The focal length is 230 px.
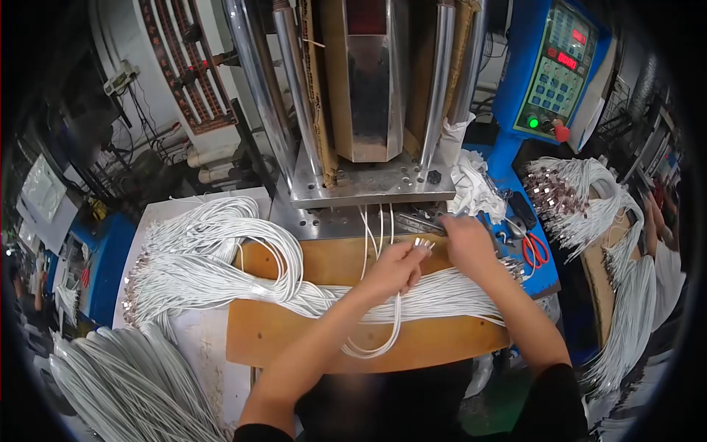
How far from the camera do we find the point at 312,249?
460 mm

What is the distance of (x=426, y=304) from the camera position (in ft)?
1.163

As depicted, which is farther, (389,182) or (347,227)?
(347,227)

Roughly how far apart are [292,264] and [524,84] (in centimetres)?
51.9

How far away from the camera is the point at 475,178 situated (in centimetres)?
46.2

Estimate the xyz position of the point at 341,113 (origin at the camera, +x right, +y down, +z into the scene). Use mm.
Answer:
(-10, -148, 284)

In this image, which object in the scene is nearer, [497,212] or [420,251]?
[420,251]

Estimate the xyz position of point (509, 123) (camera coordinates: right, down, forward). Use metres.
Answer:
(0.310, -0.191, 0.326)

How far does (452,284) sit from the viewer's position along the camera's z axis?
0.366m

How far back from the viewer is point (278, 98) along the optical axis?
33.3cm

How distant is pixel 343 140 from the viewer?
32.5 centimetres

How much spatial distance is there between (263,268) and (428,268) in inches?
12.49

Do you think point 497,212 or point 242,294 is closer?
point 242,294

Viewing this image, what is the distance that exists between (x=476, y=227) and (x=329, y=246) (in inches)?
11.07

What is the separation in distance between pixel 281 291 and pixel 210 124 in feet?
1.075

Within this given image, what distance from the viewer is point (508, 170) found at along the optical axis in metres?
0.432

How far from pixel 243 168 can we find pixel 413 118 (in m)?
0.463

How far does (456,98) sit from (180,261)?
0.668 metres

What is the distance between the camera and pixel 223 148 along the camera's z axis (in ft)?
3.267

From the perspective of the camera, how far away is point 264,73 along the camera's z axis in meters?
0.280

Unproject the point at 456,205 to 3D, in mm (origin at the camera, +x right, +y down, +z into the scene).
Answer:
(237, -36, 461)
